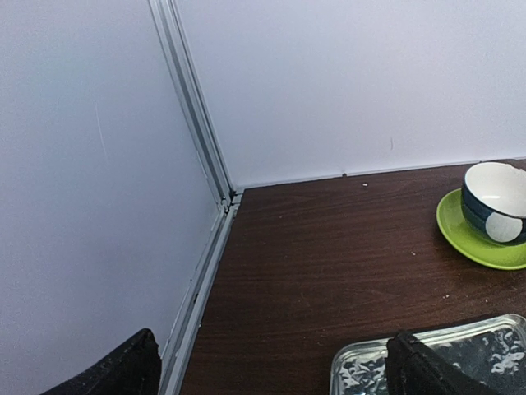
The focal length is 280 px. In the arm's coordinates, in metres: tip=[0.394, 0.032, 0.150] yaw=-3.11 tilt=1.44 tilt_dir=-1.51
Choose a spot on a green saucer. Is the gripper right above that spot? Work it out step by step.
Green saucer: at (494, 255)
Going straight down, the gripper lands: below the picture
Error right in the picture ≈ 0.224 m
Error up in the picture ≈ 0.120 m
Picture right, in the arm's axes = (cos(yaw), sin(yaw)) = (cos(-3.11), sin(-3.11)) = (-1.000, -0.032)
Picture up, in the arm's axes = (-sin(yaw), cos(yaw)) = (0.032, -1.000)
Move = error right · picture right + error up · picture up = 0.224 · (-1.000, -0.032) + 0.120 · (0.032, -1.000) = (-0.220, -0.127) m
New position = tip + move = (0.394, 0.032) + (-0.220, -0.127) = (0.174, -0.095) m
Distance to move = √((-0.220)² + (-0.127)²) = 0.254 m
Lined up (within 0.02 m)? 0.254 ≥ 0.02, so no
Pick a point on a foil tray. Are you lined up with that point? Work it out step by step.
Foil tray: at (486, 349)
Going straight down, the gripper lands: below the picture
Error right in the picture ≈ 0.162 m
Error up in the picture ≈ 0.027 m
Picture right, in the arm's axes = (cos(yaw), sin(yaw)) = (cos(-3.11), sin(-3.11)) = (-1.000, -0.032)
Picture up, in the arm's axes = (-sin(yaw), cos(yaw)) = (0.032, -1.000)
Move = error right · picture right + error up · picture up = 0.162 · (-1.000, -0.032) + 0.027 · (0.032, -1.000) = (-0.161, -0.032) m
New position = tip + move = (0.394, 0.032) + (-0.161, -0.032) = (0.233, 0.000) m
Distance to move = √((-0.161)² + (-0.032)²) = 0.164 m
Lined up (within 0.02 m)? 0.164 ≥ 0.02, so no
